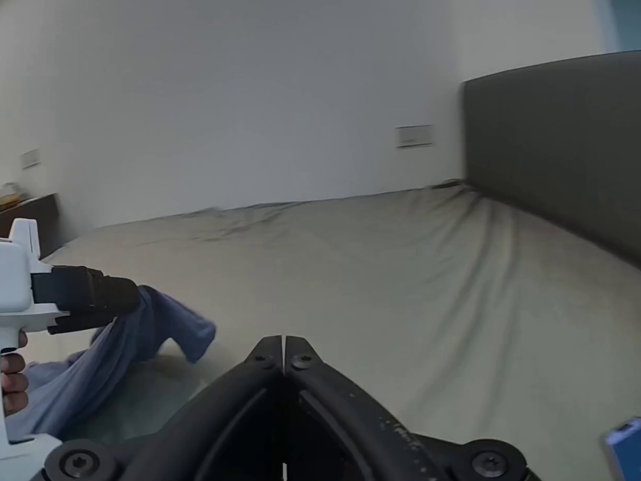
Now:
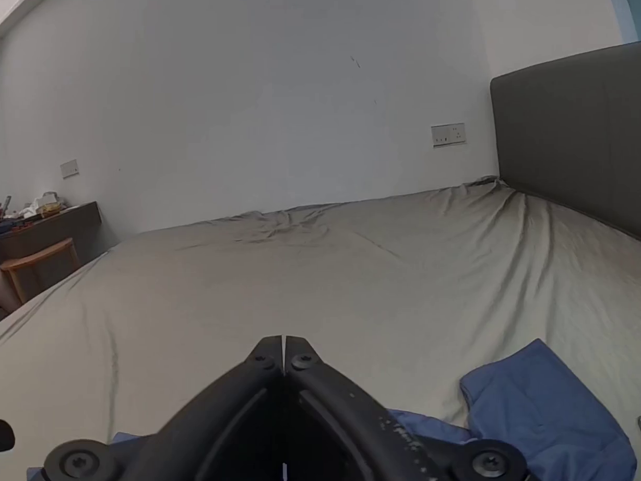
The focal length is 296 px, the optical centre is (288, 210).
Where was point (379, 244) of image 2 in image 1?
[337, 245]
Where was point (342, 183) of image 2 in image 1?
[304, 181]
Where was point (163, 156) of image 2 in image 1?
[123, 148]
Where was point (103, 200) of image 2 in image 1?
[63, 192]
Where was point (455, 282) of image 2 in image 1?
[414, 288]
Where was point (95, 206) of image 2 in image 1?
[54, 198]
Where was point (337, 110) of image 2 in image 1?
[302, 108]
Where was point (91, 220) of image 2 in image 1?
[50, 213]
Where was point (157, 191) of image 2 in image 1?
[117, 185]
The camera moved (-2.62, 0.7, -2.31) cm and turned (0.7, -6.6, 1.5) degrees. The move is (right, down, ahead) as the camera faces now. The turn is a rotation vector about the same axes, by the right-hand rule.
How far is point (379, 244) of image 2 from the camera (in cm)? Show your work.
In image 1: (337, 245)
Lens distortion: small
With the camera's turn undone = (337, 245) rotated by (-0.7, 6.6, -1.5) degrees = (374, 248)
Disparity in x = 374 − 379 = -5 px, too small to triangulate
Estimated depth ≈ 84.5 cm
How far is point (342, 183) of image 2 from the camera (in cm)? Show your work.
In image 1: (304, 181)
Lens distortion: small
With the camera's turn undone = (304, 181) rotated by (-0.7, 6.6, -1.5) degrees = (338, 183)
Disparity in x = 338 − 342 = -4 px, too small to triangulate
Estimated depth ≈ 138.5 cm
